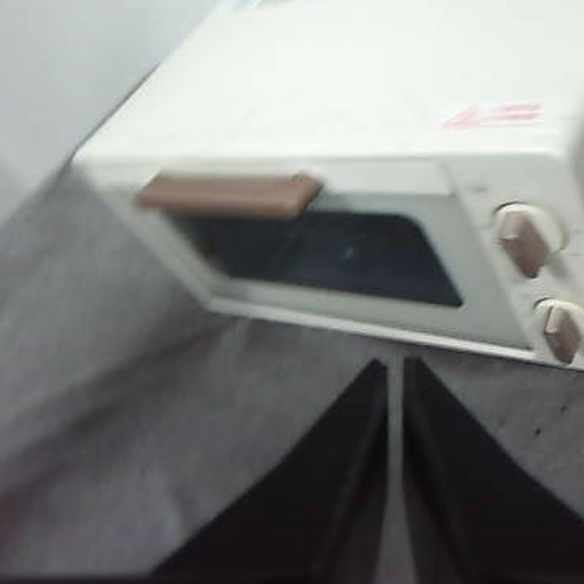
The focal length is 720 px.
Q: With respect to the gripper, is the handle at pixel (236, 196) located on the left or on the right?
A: The handle at pixel (236, 196)? left.
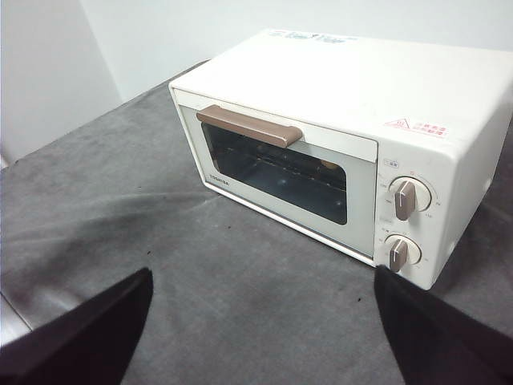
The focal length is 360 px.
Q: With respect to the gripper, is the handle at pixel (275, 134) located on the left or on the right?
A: The handle at pixel (275, 134)? right.
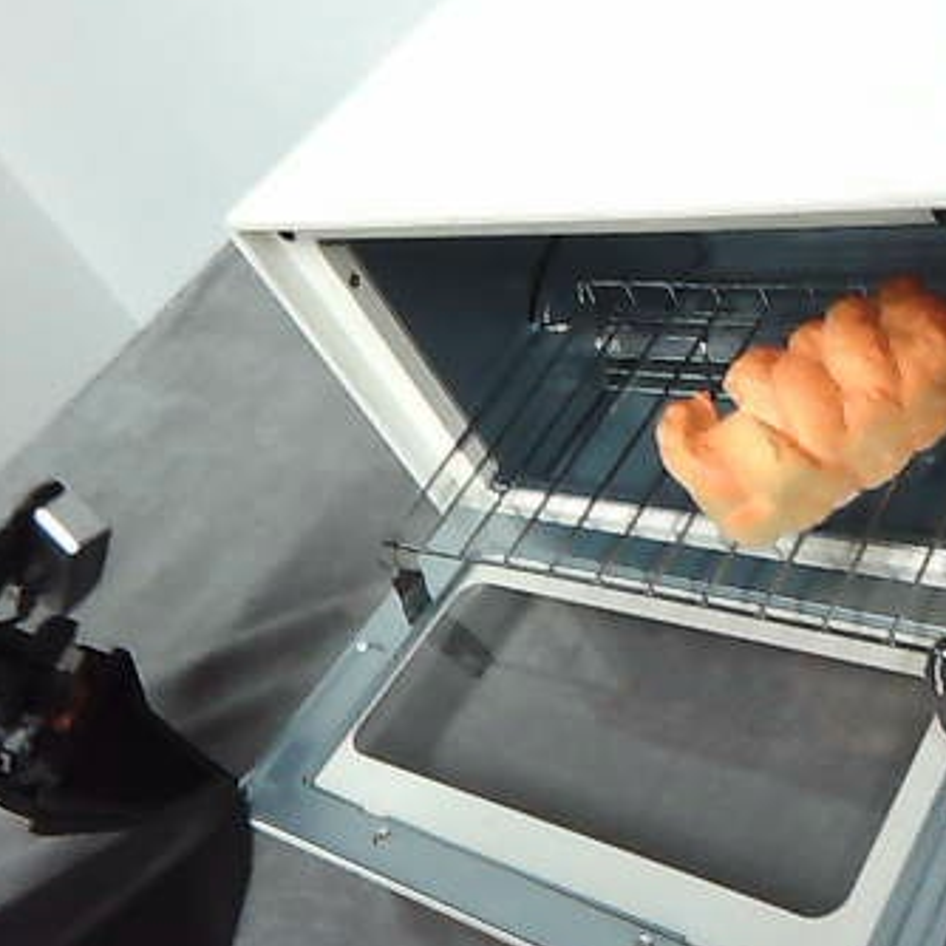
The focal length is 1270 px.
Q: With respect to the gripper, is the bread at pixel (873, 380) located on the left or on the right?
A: The bread at pixel (873, 380)? right.
